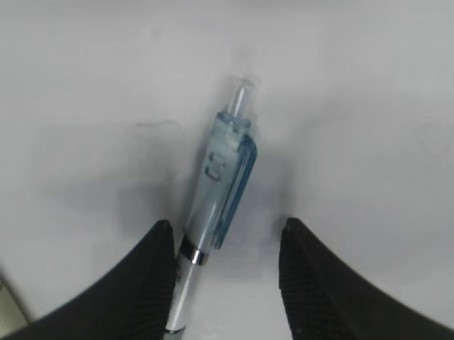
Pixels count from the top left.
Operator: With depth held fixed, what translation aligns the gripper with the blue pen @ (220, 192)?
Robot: left 0.001 m; up 0.018 m
